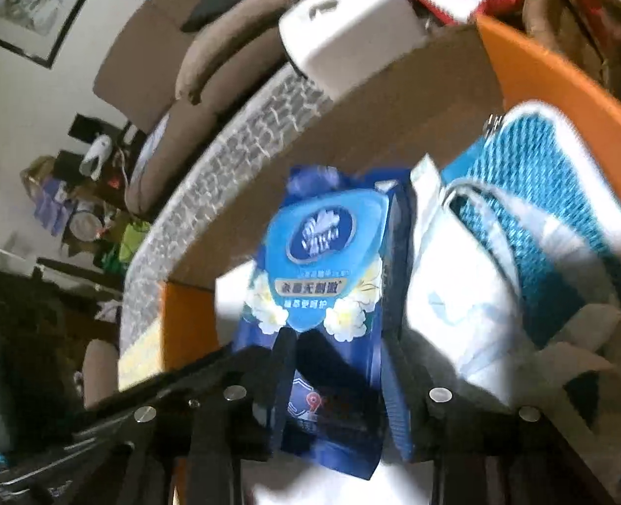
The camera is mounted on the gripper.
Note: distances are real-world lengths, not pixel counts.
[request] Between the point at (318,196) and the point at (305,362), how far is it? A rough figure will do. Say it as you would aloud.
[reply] eight centimetres
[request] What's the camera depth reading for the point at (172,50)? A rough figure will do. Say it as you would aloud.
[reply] one hundred twelve centimetres
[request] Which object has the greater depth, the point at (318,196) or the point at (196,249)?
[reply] the point at (196,249)
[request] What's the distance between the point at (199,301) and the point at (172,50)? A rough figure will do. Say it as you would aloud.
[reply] one hundred forty-five centimetres
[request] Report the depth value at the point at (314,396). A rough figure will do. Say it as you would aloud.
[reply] twelve centimetres
